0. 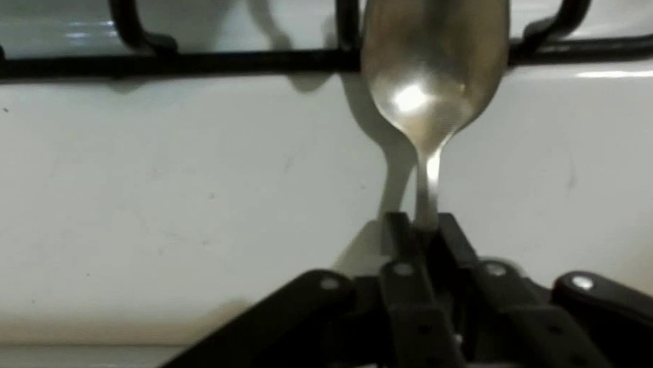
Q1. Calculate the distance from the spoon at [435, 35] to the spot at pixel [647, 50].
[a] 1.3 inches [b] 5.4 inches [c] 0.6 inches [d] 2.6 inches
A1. d

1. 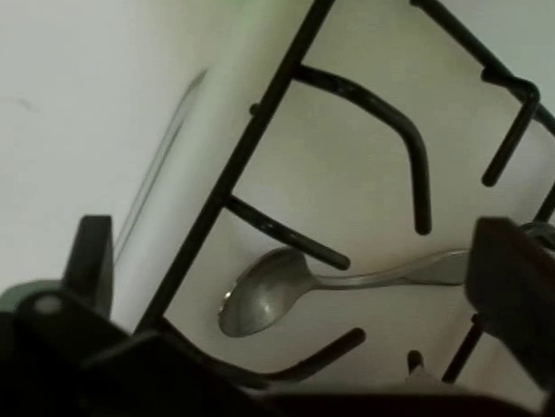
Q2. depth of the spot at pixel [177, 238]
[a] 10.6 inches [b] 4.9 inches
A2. a

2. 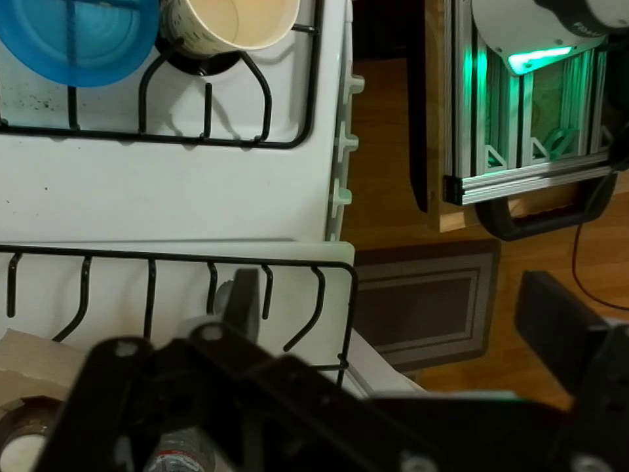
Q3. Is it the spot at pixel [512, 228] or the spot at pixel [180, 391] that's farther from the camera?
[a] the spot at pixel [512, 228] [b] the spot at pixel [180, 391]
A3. a

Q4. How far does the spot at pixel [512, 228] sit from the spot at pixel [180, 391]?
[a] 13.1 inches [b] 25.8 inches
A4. b

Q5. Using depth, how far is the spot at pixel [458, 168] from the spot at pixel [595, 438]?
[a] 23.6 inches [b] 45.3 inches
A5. a

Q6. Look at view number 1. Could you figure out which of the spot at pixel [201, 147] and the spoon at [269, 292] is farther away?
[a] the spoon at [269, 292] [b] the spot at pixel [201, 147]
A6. a

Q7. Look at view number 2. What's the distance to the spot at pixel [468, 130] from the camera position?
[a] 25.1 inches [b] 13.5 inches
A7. a

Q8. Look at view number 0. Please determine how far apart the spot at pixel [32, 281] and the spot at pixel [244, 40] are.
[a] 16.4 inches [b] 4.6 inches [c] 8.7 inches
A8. b

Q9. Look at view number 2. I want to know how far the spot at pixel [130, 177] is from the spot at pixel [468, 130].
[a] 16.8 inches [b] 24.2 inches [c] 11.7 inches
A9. a

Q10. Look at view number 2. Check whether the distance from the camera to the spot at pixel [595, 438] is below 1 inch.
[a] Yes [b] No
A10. b

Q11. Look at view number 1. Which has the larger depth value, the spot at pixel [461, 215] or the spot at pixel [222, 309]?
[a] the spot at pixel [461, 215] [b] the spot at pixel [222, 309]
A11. a

